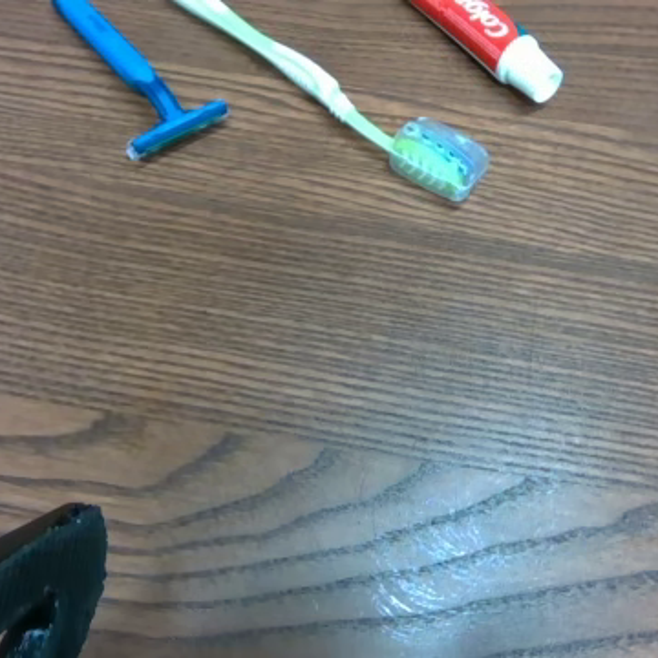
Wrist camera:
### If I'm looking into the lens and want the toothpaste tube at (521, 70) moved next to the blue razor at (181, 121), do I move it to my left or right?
Right

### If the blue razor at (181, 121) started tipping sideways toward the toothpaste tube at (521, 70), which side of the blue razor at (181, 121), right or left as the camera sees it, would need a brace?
Right

